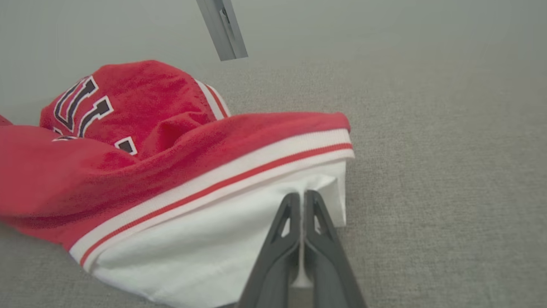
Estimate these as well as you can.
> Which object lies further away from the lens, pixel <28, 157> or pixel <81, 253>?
Pixel <28, 157> lies farther out.
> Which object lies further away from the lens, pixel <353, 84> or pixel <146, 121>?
Pixel <353, 84> lies farther out.
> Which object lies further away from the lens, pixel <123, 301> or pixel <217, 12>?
Pixel <217, 12> lies farther out.
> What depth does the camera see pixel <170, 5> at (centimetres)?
Pixel <170, 5> sits about 61.7 centimeters away.
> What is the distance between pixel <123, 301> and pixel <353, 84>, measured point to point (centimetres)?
Around 23.4 centimeters, point to point.
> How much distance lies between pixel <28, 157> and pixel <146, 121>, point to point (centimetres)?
That's roughly 6.3 centimeters.
